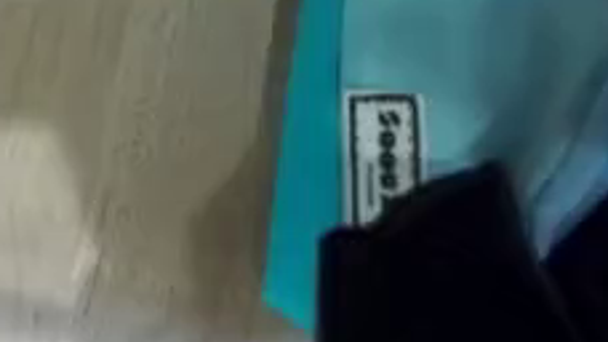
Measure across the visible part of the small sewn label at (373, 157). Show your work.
Real span ≈ 1.7 cm
Opposite edges: (345, 157), (422, 157)
Span in pixels = 422 − 345 = 77 px
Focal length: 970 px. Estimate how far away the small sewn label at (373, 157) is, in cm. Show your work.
Depth = focal length × real span / span in pixels = 970 × 1.7 / 77 = 21.4 cm
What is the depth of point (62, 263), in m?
0.24
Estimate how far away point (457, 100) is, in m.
0.20
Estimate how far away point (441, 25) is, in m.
0.20
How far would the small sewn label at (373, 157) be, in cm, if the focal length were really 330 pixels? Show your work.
Depth = focal length × real span / span in pixels = 330 × 1.7 / 77 = 7.3 cm
